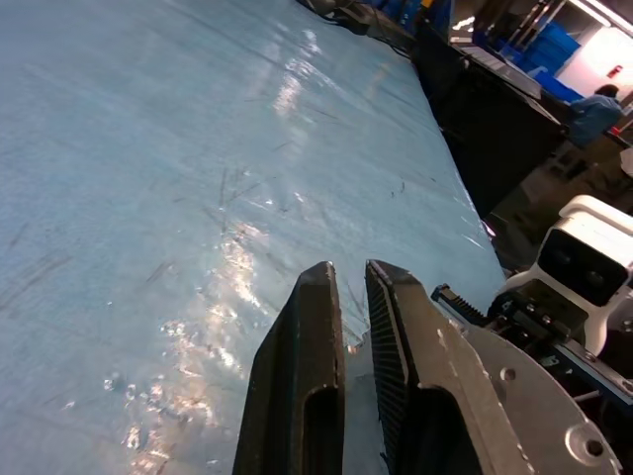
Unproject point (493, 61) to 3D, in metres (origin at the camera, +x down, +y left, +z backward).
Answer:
(-0.390, -0.385, -0.839)

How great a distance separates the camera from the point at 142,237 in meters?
0.210

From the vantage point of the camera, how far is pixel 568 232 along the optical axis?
6.97 inches

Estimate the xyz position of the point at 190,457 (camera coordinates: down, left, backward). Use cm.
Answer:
(8.4, 4.8, -14.7)

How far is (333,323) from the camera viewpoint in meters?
0.073

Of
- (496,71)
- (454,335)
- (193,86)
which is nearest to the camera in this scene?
(454,335)

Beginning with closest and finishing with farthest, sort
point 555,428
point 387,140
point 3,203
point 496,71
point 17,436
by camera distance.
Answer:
point 555,428 → point 17,436 → point 3,203 → point 387,140 → point 496,71

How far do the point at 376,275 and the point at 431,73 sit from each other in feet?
2.978

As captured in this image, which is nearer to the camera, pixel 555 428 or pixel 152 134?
pixel 555 428

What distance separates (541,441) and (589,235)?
117 mm

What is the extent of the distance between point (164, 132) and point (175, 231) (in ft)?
0.337

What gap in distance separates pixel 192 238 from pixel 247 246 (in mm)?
34

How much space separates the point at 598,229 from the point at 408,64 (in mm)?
878

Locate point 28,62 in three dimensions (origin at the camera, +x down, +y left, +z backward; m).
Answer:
(-0.125, 0.204, -0.269)

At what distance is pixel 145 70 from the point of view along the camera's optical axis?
0.337m

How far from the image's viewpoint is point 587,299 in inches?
7.10

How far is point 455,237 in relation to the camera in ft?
1.284

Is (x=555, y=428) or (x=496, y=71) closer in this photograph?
(x=555, y=428)

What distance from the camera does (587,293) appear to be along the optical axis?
0.179 meters

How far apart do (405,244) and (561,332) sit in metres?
0.162

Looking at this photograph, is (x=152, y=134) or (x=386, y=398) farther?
(x=152, y=134)

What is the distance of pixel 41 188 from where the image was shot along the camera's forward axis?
0.660 feet

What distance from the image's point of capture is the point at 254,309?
21.2 cm
